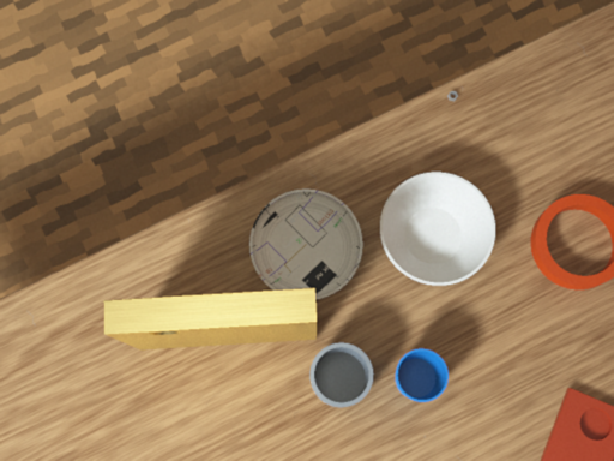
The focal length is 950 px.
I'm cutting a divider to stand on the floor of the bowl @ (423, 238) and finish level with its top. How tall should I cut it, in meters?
0.039 metres.
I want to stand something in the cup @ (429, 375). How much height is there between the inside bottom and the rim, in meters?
0.052 metres.
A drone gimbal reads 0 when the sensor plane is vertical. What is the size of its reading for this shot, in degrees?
78 degrees.
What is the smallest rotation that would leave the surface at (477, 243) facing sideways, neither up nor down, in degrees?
34 degrees.
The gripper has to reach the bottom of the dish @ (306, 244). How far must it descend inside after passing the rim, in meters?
0.020 metres.
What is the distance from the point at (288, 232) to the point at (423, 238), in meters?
0.145 metres.
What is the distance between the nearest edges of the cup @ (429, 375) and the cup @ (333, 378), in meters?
0.022 metres.
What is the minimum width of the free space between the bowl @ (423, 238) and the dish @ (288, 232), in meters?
0.025 metres.
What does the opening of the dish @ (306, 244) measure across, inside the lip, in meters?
0.113 metres.
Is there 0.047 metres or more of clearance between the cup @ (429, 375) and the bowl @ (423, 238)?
Yes.
